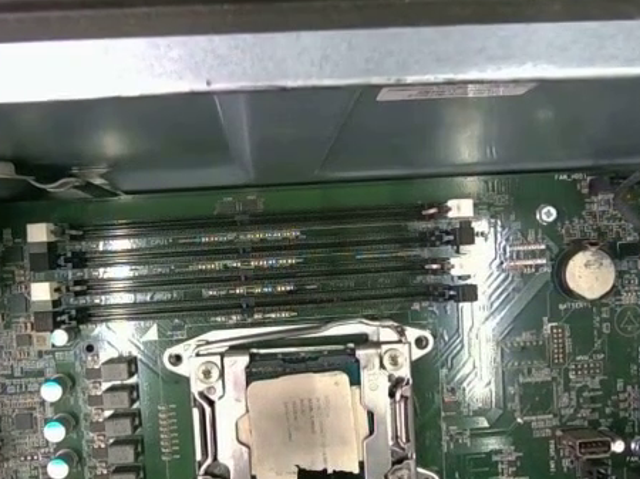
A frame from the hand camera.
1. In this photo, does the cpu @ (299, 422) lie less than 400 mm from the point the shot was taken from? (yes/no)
Yes.
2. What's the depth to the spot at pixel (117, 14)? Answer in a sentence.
By my estimate, the spot at pixel (117, 14) is 65 mm from the camera.
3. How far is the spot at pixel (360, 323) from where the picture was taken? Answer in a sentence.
The camera depth at the spot at pixel (360, 323) is 215 mm.
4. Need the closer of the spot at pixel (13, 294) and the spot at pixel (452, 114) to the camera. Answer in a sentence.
Of the spot at pixel (452, 114) and the spot at pixel (13, 294), the one nearer the lens is the spot at pixel (452, 114).
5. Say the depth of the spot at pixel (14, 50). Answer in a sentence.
The spot at pixel (14, 50) is at a depth of 64 mm.
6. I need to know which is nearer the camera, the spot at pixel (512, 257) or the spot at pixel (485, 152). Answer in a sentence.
Of the spot at pixel (485, 152) and the spot at pixel (512, 257), the one nearer the lens is the spot at pixel (485, 152).
